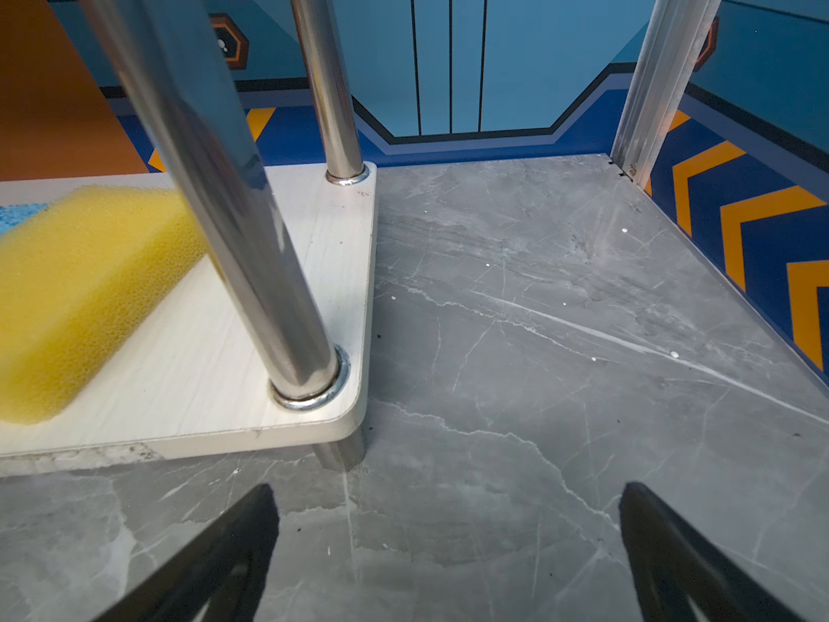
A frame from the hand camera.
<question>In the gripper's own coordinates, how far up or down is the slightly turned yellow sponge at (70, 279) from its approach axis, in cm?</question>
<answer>up by 3.4</answer>
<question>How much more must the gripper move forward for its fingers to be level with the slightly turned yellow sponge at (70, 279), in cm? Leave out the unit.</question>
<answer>6.4</answer>
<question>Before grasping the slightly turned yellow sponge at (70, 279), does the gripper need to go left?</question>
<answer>Yep</answer>
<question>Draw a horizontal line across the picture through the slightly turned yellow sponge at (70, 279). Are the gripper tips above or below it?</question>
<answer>Below</answer>
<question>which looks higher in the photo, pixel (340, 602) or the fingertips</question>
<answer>The fingertips</answer>
